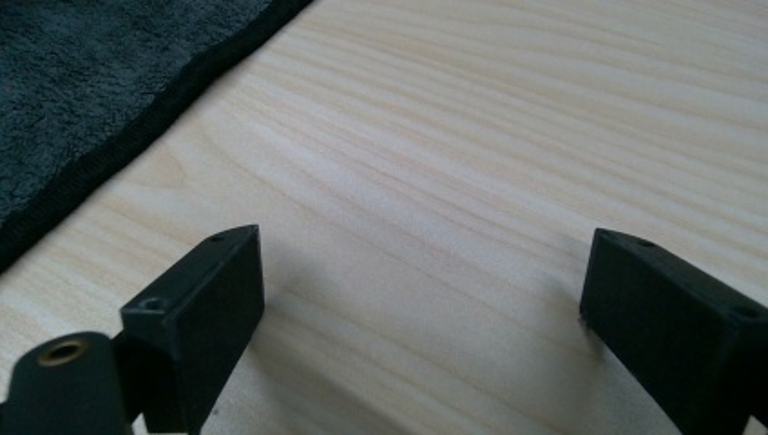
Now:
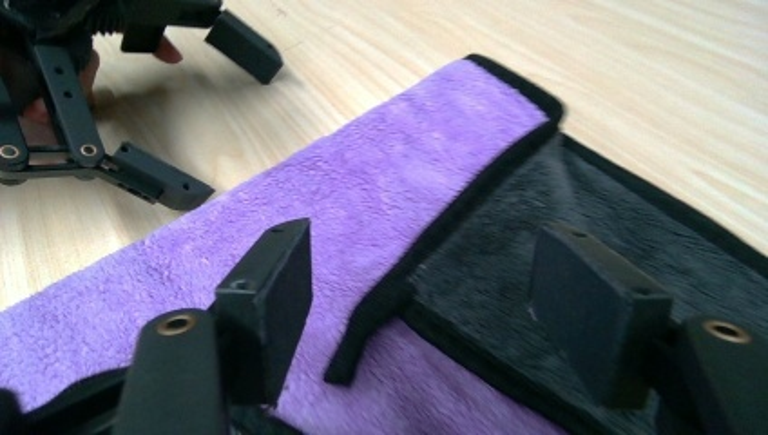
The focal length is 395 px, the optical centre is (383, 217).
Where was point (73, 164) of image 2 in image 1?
moved
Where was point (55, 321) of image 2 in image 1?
out of view
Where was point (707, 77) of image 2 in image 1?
out of view
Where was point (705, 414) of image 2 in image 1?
on the gripper
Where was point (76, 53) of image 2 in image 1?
out of view
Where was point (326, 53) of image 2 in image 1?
out of view
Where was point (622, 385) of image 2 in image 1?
on the gripper
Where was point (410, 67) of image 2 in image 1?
out of view
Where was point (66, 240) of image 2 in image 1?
out of view
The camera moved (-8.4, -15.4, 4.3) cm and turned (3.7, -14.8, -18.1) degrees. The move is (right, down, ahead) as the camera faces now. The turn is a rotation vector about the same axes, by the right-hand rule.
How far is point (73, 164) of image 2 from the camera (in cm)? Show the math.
Match in image 1: it moved, so can't triangulate
Depth by eye ≈ 15.3 cm
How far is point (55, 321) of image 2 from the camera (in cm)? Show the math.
Match in image 1: out of view, so can't triangulate
Depth by eye ≈ 15.4 cm
